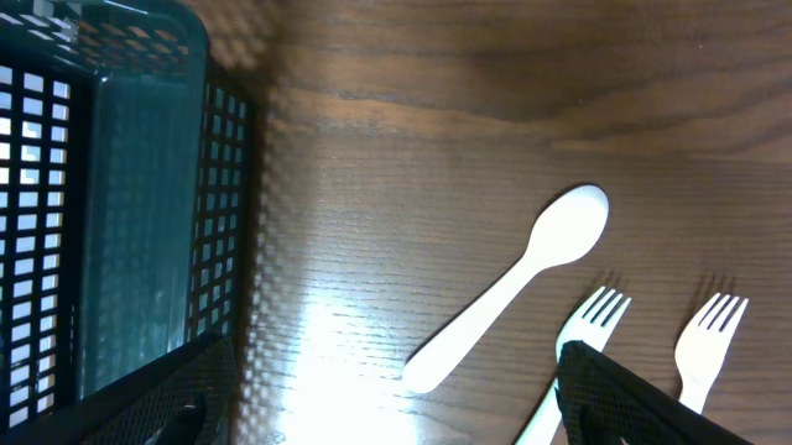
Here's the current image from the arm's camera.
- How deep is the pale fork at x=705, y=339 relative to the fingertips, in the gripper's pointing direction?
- 4.3 inches
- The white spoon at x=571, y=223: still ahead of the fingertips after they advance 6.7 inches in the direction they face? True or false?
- False
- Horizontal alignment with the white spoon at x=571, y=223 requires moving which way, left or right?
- Right
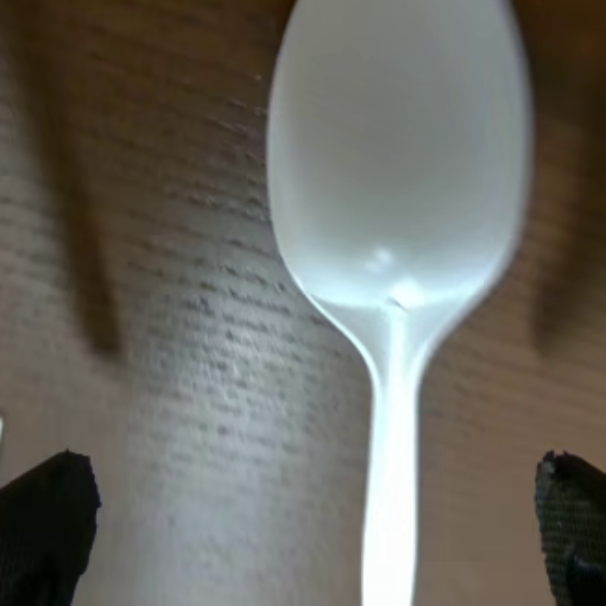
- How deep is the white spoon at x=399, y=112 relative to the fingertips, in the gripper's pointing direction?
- 0.6 inches
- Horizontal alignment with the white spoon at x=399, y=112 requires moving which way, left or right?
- Right
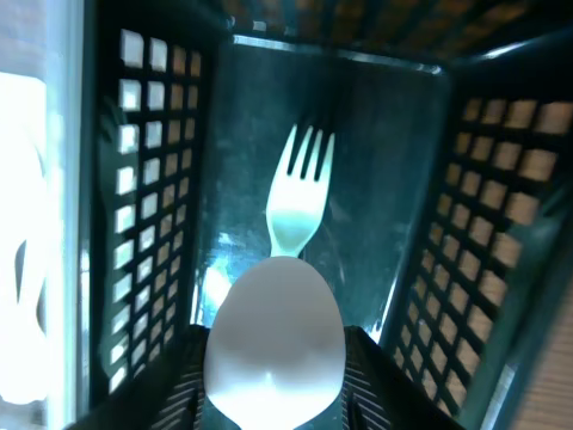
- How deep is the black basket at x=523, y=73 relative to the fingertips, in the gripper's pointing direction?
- 2.0 inches
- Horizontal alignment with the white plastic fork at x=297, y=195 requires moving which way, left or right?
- Right
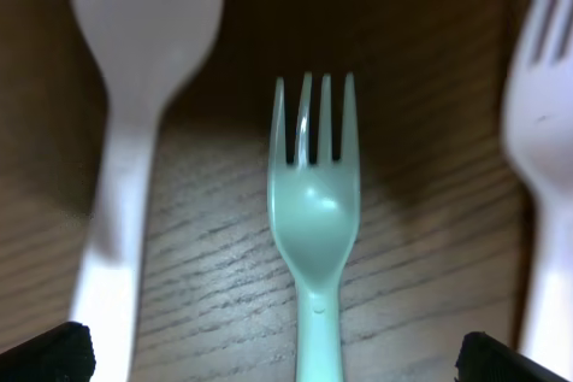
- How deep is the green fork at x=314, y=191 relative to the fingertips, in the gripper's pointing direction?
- 1.1 inches
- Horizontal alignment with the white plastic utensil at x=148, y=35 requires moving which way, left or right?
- Left
